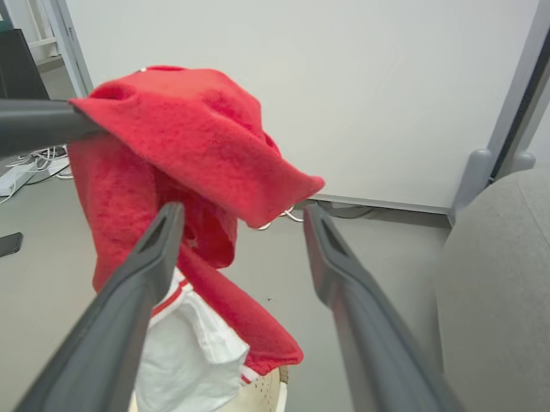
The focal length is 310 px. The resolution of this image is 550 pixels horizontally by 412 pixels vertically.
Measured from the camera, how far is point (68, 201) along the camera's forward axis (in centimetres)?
96.3

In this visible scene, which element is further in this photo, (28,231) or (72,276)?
(28,231)

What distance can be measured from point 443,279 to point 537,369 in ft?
0.816

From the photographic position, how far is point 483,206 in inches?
17.16

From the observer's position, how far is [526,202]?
0.376m

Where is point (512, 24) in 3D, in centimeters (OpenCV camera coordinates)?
(40.7, -31.0, 52.6)

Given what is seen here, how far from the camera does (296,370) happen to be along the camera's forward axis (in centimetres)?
54.4

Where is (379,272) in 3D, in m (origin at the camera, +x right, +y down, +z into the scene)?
(0.236, 0.151, 0.725)

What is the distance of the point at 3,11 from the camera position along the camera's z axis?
163.9 cm

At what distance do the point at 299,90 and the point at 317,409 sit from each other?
0.609 metres

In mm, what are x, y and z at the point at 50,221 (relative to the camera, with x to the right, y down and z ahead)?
(-703, 49, 885)

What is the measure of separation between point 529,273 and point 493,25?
45.8 centimetres

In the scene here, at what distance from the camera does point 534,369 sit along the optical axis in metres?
0.259

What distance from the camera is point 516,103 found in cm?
60.1

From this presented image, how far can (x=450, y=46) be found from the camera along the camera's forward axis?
0.567 metres

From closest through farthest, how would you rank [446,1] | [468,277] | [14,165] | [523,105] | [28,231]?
[468,277] → [446,1] → [523,105] → [28,231] → [14,165]

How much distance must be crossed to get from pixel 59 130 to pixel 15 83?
2.143m

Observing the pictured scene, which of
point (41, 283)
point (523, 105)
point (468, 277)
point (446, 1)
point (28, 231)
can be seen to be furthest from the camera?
point (28, 231)

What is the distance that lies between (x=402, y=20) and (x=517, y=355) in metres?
0.545

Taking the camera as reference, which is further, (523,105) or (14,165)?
(14,165)

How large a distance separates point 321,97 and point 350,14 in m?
0.166

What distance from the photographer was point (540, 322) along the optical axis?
274mm
